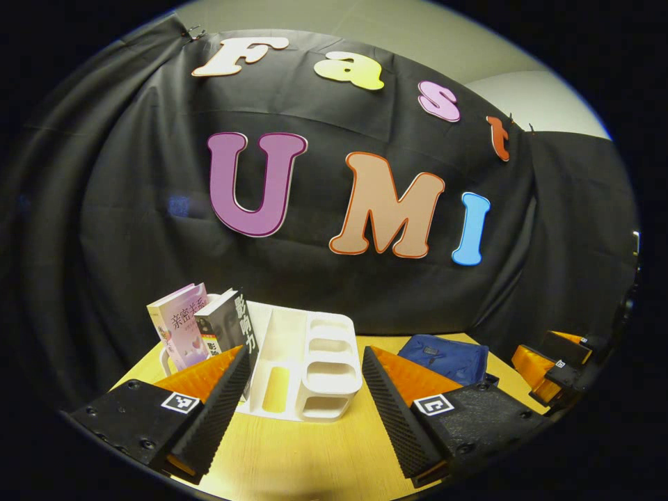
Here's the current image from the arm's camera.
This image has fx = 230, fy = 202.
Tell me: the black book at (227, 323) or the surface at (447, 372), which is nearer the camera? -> the black book at (227, 323)
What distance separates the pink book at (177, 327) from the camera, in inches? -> Looks like 11.8in.
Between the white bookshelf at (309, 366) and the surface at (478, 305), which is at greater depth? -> I'd go with the surface at (478, 305).
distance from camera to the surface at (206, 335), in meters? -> 0.287m, roughly.
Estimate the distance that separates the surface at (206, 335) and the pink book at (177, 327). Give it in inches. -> Roughly 3.0in in a straight line.
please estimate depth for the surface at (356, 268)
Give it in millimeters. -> Looks like 643mm.
